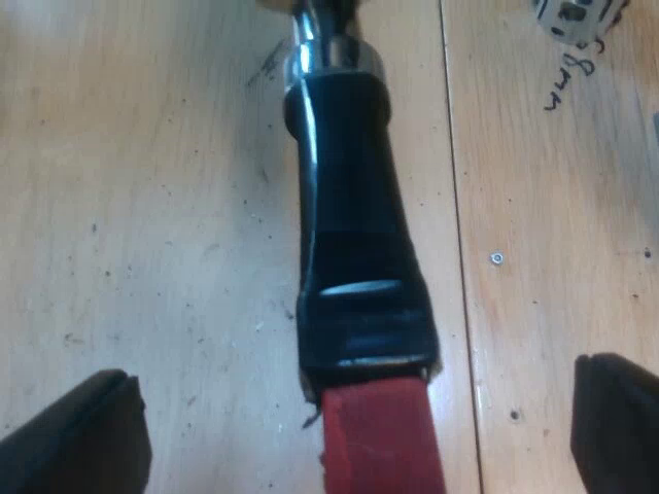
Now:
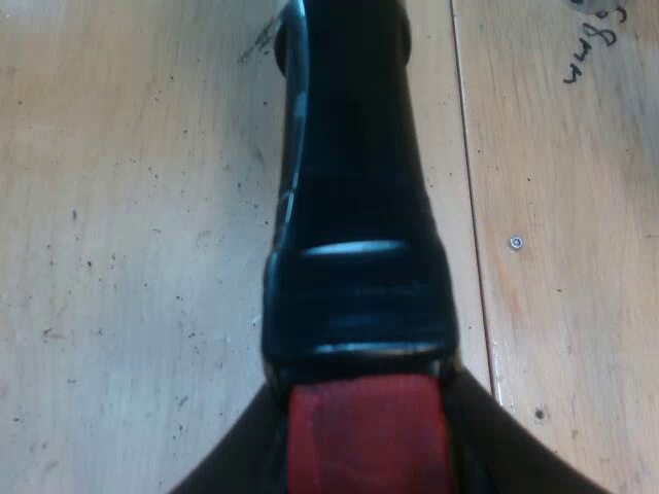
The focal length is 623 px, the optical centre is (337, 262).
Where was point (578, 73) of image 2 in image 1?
[557, 101]
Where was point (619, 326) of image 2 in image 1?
[589, 336]
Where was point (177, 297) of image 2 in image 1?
[188, 305]
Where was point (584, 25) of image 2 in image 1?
[565, 55]
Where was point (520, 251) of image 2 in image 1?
[500, 266]
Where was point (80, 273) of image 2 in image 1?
[99, 282]
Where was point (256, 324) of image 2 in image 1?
[259, 330]
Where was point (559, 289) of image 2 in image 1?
[535, 301]
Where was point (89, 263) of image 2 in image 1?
[107, 273]
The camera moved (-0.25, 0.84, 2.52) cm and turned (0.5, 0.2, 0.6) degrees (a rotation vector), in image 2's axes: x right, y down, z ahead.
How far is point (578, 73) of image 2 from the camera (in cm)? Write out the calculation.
Match in image 1: (557, 101)
Lens distortion: small
Without the rotation = (557, 101) rotated by (-0.5, -0.2, -0.6) degrees = (552, 105)
Shift in y = 105 − 73 = 32 px
Pixels from centre = 105 − 262 = -157 px
Depth = (focal length × move down − pixels from centre × move ahead) / shift = (623 × 0.84 − (-157) × 2.52) / 32 = (523.32 − (-395.64)) / 32 = 918.96 / 32 = 28.7 cm
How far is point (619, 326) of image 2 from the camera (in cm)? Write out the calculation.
Match in image 1: (589, 336)
Lens distortion: small
Without the rotation = (589, 336) rotated by (-0.5, -0.2, -0.6) degrees = (588, 339)
Shift in x = 588 − 619 = -31 px
Pixels from centre = 588 − 337 = 251 px
Depth = (focal length × move right − pixels from centre × move ahead) / shift = (623 × (-0.25) − 251 × 2.52) / (-31) = (-155.75 − 632.52) / (-31) = -788.27 / (-31) = 25.4 cm
